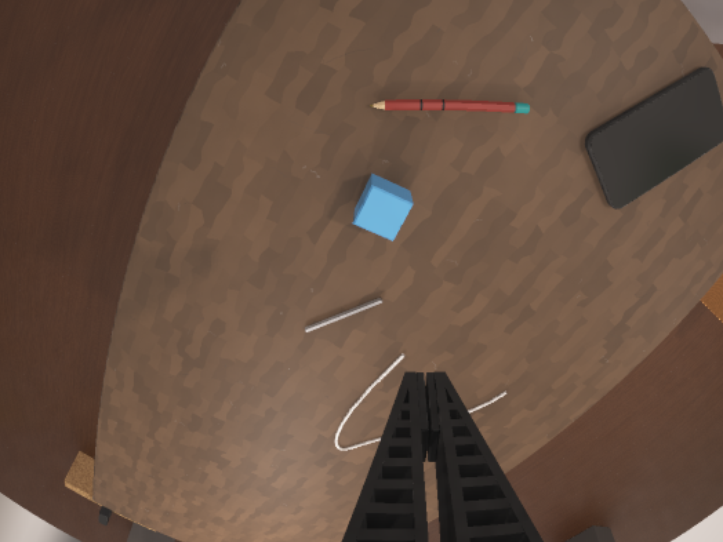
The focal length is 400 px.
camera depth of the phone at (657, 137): 10 inches
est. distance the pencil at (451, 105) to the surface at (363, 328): 8 inches
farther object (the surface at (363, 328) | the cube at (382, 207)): the surface at (363, 328)
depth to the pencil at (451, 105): 10 inches
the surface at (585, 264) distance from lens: 12 inches
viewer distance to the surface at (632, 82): 9 inches
